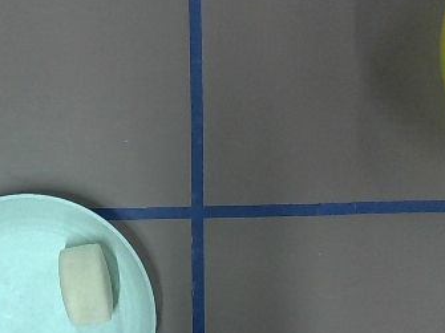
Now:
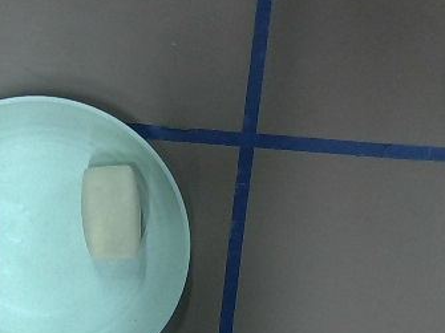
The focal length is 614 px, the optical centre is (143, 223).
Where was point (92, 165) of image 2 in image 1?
[67, 246]
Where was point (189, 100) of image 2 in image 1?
[143, 184]
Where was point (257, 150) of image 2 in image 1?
[206, 220]
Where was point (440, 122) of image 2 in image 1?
[360, 181]
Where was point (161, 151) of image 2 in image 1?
[123, 229]
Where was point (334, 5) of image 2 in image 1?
[254, 96]
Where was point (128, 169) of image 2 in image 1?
[96, 246]
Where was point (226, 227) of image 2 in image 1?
[188, 288]
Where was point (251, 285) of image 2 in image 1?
out of view
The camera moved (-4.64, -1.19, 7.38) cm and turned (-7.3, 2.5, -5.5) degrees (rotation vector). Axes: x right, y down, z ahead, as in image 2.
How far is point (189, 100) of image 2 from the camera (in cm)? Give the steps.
Same point in image 1: (143, 184)
Lens distortion: small
With the camera's turn undone = (143, 184) rotated by (7.3, -2.5, 5.5) degrees = (124, 103)
Parallax in x = 124 - 189 = -65 px
Pixels from centre = 124 - 143 = -19 px
Depth = (focal length * move right - pixels from centre * move ahead) / parallax = (614 * (-4.64) - (-19) * 7.38) / (-65) = (-2848.96 - (-140.22)) / (-65) = -2708.74 / (-65) = 41.7 cm
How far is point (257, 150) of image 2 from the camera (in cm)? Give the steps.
Same point in image 1: (206, 220)
Lens distortion: small
With the camera's turn undone = (206, 220) rotated by (7.3, -2.5, 5.5) degrees = (183, 146)
Parallax in x = 183 - 257 = -74 px
Pixels from centre = 183 - 143 = 40 px
Depth = (focal length * move right - pixels from centre * move ahead) / parallax = (614 * (-4.64) - 40 * 7.38) / (-74) = (-2848.96 - 295.2) / (-74) = -3144.16 / (-74) = 42.5 cm
